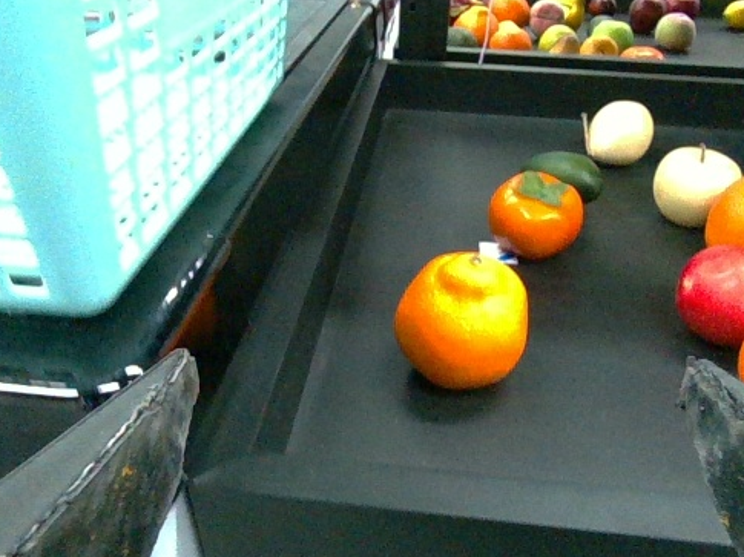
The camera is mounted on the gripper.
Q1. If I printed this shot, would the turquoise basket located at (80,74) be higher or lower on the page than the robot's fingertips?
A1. The turquoise basket located at (80,74) is higher in the shot.

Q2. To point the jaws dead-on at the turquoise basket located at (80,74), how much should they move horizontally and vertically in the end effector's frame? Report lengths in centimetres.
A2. Move 10.4 centimetres left and 2.1 centimetres up to align with the turquoise basket.

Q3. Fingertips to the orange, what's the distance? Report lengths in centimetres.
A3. The fingertips are 32.1 centimetres from the orange.

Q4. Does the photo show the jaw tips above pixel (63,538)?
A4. Yes.

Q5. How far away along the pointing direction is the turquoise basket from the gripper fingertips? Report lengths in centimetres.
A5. Something like 11.6 centimetres.

